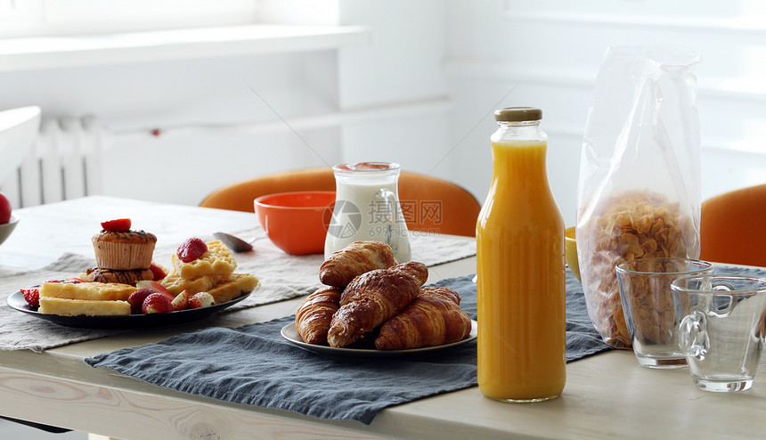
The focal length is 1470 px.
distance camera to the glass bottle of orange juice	128 centimetres
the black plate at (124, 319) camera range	156 centimetres
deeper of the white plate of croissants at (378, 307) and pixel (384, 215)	Pixel (384, 215)
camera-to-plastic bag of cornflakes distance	148 centimetres
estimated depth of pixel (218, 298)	164 centimetres
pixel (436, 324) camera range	143 centimetres
